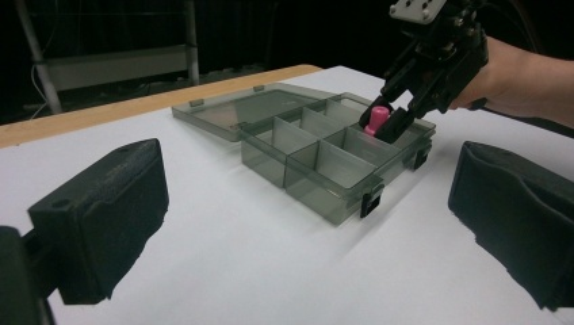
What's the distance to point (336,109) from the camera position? 37.9 cm.
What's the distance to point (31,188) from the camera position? 24.8 cm.
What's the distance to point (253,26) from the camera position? 261.2 cm.
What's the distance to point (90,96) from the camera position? 186.4 cm.
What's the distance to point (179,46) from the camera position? 175.6 cm.
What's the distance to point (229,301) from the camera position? 18.5 cm.
